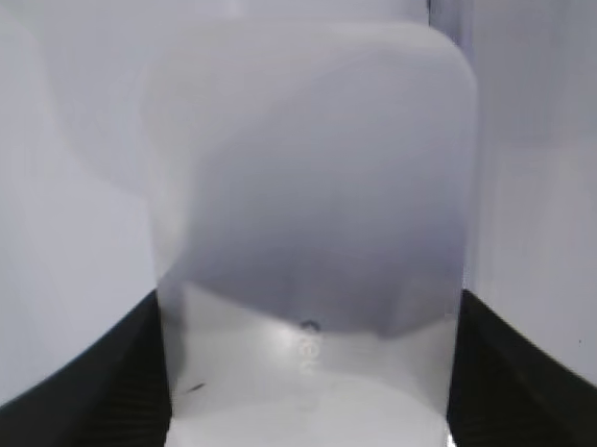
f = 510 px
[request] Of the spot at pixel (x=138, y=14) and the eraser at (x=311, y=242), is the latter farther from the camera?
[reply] no
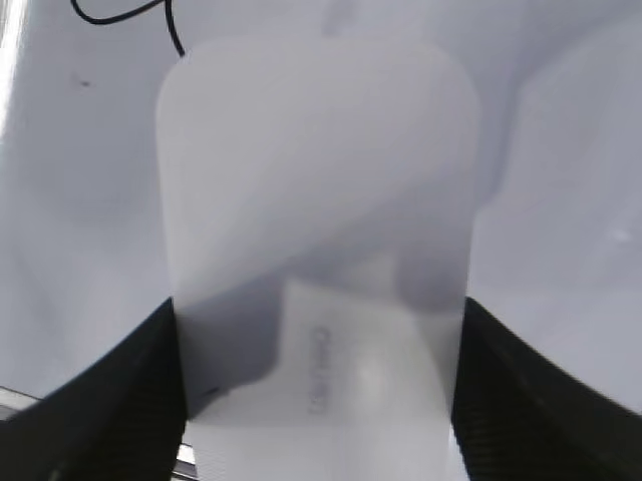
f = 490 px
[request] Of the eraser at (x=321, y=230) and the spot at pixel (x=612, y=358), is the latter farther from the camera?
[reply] yes
